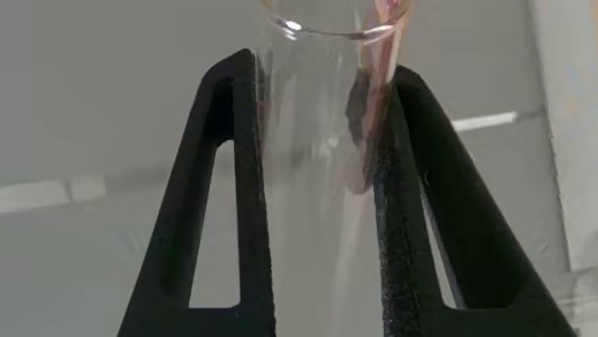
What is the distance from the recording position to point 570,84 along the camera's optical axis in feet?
1.41

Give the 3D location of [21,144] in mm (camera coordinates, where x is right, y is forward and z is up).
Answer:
(-151, 394, 13)

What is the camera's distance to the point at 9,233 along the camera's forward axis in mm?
395

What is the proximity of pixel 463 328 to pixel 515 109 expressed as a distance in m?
0.40

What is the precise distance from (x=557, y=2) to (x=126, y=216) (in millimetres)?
270

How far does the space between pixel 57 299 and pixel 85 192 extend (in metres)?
0.06

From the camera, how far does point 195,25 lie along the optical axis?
411 mm

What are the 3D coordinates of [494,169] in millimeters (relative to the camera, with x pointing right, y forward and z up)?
(117, 460, 0)

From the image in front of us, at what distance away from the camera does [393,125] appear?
117 mm

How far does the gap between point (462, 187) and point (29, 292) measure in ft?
1.14

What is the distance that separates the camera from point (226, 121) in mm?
123

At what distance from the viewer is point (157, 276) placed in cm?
8.8

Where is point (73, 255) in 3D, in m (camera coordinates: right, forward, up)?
(-0.124, 0.404, -0.047)

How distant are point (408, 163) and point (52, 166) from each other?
1.070 ft

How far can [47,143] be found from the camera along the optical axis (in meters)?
0.40

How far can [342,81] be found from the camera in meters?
0.11

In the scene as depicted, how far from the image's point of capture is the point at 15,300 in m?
0.40

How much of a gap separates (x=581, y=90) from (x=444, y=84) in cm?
7.5
